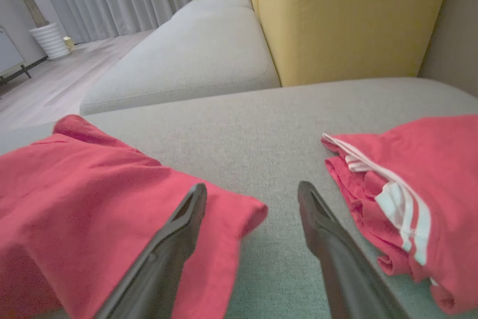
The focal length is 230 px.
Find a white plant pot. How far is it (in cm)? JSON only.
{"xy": [47, 33], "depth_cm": 259.3}
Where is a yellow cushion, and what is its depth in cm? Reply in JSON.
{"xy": [347, 32], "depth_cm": 44.3}
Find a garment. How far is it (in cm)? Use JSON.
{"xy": [440, 179], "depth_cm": 17.7}
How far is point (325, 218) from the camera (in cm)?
8.3
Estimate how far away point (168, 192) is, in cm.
17.0
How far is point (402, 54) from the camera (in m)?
0.476
